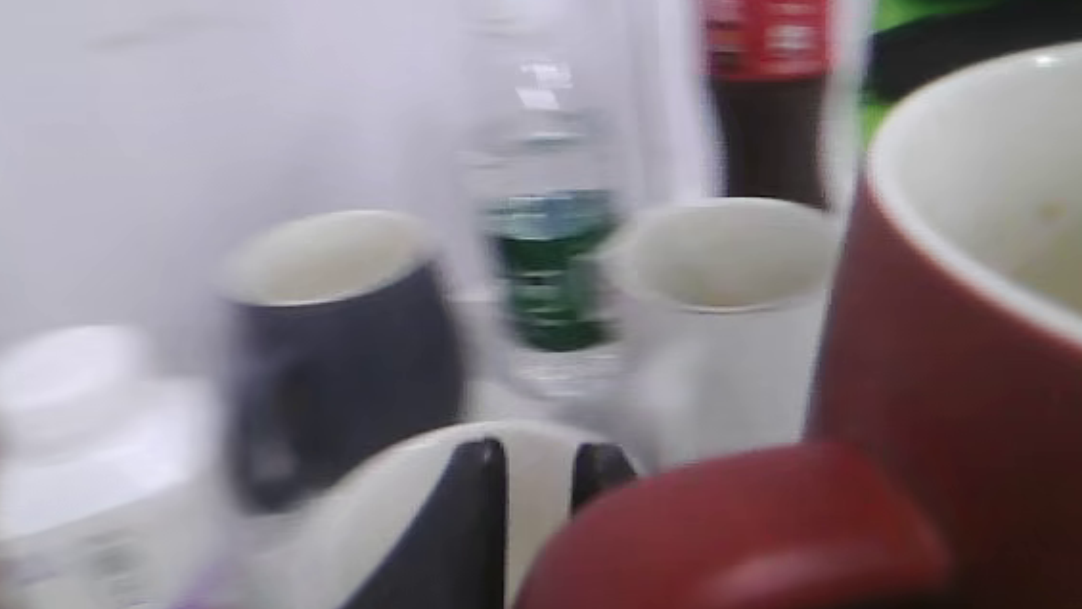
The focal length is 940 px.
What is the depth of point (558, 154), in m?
0.37
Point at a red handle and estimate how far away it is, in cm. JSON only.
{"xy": [703, 552], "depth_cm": 6.8}
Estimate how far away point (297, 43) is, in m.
0.42
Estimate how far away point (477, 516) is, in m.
0.10
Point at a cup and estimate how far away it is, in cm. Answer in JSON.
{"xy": [347, 364], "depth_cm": 34.1}
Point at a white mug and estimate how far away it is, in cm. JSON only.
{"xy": [721, 280], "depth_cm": 36.0}
